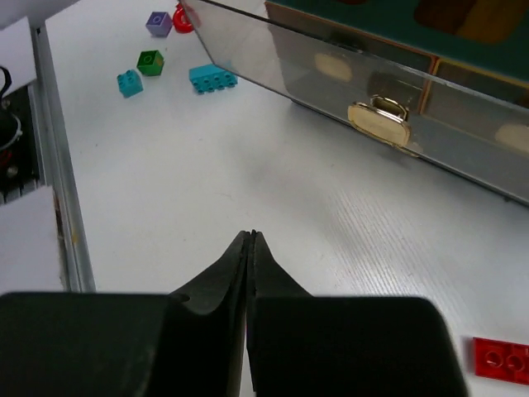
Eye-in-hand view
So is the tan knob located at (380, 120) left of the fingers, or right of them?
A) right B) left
A
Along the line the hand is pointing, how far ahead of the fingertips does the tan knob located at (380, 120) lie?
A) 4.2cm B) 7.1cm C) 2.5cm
B
